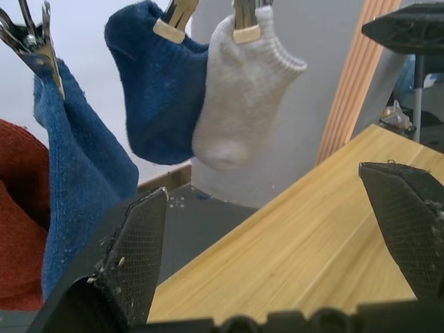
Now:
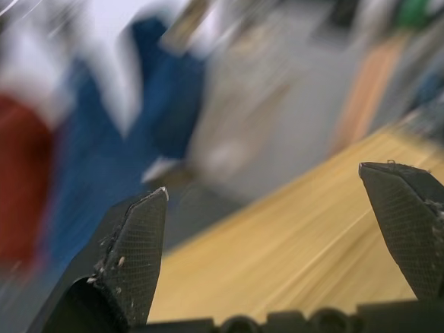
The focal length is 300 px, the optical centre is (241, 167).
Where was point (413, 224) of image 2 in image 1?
on the gripper
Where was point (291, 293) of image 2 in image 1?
hidden
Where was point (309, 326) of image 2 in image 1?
on the gripper
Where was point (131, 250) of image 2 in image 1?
on the gripper
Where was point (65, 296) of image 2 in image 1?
on the gripper
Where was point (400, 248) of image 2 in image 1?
on the gripper
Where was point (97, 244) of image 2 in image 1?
on the gripper
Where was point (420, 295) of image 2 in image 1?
on the gripper
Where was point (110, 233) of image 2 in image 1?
on the gripper
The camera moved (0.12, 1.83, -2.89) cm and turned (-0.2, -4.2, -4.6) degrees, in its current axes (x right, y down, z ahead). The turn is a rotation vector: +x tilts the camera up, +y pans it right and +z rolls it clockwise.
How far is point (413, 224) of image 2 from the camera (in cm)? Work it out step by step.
Match in image 1: it moves with the camera, so can't triangulate
Depth by eye ≈ 7.4 cm
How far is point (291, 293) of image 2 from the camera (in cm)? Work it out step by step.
Match in image 1: hidden, so can't triangulate
Depth by eye ≈ 26.7 cm
